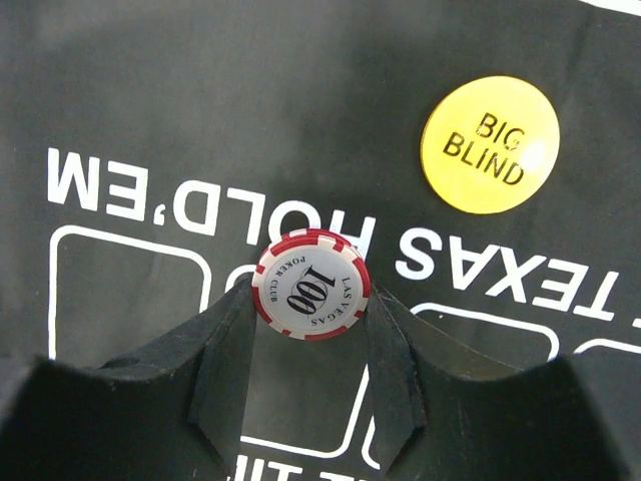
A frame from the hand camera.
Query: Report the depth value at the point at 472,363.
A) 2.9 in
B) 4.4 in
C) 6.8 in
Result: A
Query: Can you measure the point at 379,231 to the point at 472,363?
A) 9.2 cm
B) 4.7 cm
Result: A
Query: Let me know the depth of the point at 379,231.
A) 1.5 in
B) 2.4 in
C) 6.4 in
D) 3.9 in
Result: C
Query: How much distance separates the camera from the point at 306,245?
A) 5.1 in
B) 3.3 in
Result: A
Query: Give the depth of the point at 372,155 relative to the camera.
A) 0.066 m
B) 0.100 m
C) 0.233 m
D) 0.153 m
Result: D
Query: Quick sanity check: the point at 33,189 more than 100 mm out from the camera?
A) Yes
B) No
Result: A
